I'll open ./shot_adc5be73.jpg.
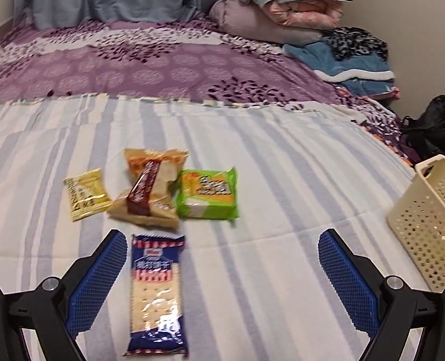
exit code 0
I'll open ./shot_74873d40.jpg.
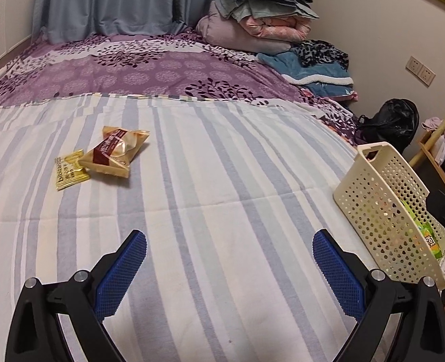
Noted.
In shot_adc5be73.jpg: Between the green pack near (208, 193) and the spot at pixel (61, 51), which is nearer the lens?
green pack near (208, 193)
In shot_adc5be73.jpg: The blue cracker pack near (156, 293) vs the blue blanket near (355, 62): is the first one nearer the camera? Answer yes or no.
yes
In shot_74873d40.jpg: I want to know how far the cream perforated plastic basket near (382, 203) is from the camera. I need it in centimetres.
23.7
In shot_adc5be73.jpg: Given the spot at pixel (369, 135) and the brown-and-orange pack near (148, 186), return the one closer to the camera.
brown-and-orange pack near (148, 186)
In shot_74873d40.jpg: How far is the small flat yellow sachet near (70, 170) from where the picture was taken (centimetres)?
23.8
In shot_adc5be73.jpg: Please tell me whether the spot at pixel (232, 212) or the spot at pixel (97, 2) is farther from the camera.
spot at pixel (97, 2)
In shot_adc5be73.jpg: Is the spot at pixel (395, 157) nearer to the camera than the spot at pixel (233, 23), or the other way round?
spot at pixel (395, 157)
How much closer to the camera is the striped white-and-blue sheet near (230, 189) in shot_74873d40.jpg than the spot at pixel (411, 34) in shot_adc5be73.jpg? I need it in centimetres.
48.3
